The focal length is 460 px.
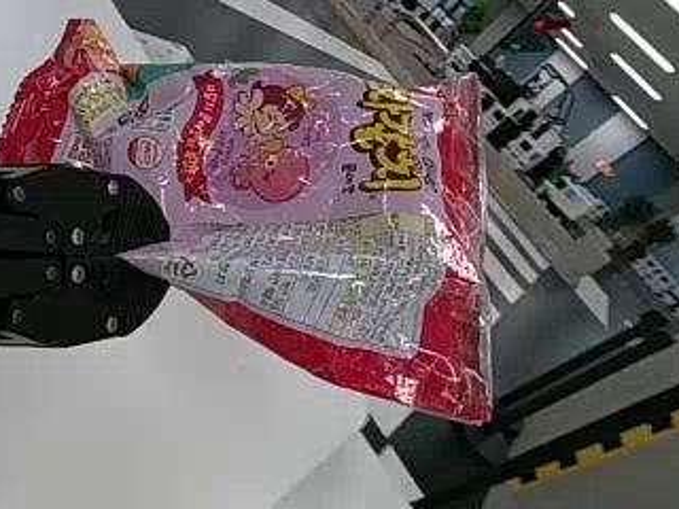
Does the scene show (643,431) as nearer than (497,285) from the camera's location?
Yes

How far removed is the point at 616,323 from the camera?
6.583 meters

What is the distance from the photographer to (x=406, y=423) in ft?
6.164

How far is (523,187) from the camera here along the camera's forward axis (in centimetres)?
703.9

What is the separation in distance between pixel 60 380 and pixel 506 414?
82.35 inches

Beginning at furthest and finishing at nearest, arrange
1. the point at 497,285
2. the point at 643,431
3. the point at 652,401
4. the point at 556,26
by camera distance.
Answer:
the point at 556,26
the point at 497,285
the point at 643,431
the point at 652,401

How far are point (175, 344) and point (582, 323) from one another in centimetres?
552.2

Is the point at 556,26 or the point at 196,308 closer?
the point at 196,308

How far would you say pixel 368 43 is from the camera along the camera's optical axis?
6667mm

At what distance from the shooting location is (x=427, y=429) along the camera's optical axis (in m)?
1.950

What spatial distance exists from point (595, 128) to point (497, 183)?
24.933ft

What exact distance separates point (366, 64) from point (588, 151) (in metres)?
9.127

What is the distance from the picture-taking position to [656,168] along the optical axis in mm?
12216

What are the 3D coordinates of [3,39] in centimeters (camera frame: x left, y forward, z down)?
(37.0, 48.0, -23.7)

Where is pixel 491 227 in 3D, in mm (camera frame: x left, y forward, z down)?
(-1579, 4931, -277)

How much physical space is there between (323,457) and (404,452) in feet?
4.748

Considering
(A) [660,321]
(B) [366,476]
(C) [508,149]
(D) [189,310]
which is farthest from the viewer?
(C) [508,149]

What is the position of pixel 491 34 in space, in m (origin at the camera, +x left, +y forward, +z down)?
(-4.603, 14.272, -6.717)

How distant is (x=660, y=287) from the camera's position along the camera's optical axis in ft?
41.892

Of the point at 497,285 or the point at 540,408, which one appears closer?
the point at 540,408

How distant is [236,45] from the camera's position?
10.280 ft

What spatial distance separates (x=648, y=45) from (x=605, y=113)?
6395 millimetres

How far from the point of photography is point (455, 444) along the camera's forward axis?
6.644 feet
